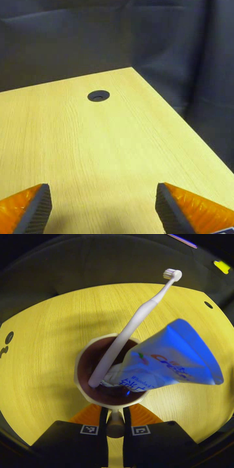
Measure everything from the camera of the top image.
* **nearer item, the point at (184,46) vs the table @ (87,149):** the table @ (87,149)
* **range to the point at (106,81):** 22.5 in
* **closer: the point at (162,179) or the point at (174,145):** the point at (162,179)
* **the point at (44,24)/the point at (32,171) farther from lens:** the point at (44,24)
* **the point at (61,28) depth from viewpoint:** 19.0 in
